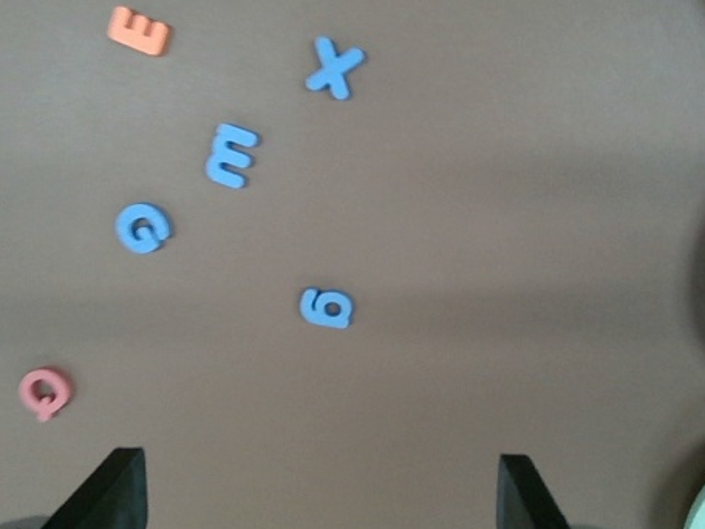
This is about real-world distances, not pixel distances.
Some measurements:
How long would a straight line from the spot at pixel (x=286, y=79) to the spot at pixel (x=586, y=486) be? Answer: approx. 351 mm
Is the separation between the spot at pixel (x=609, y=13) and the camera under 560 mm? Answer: yes
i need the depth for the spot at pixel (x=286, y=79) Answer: approx. 370 mm
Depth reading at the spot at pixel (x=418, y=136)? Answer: approx. 377 mm
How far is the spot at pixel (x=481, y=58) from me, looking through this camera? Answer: approx. 365 mm
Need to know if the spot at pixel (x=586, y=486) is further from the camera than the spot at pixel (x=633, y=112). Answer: yes
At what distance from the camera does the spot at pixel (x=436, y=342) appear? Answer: approx. 408 mm
